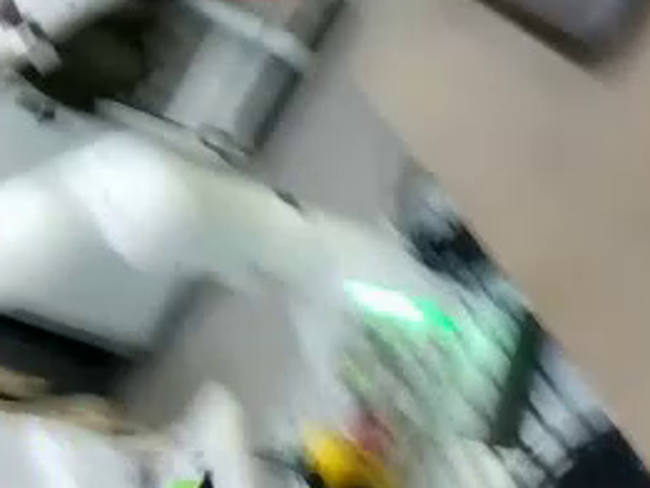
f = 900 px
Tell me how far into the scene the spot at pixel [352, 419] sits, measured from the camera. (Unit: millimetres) The spot at pixel [352, 419] lies at roughly 985 millimetres from the camera.
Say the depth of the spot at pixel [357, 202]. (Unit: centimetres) The distance from the camera to the spot at pixel [357, 202] is 307.3 centimetres.
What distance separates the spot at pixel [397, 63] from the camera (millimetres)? Relative to the camera, the spot at pixel [397, 63] sits at a depth of 1008 millimetres.
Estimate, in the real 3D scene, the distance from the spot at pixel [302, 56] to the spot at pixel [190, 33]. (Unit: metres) The 3D distance between the spot at pixel [302, 56] and the spot at pixel [190, 33] comes to 0.552 metres.
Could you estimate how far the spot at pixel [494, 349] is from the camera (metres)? The z-distance from the camera to the spot at pixel [494, 349] is 0.880 metres.
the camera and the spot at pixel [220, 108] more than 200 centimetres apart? Yes
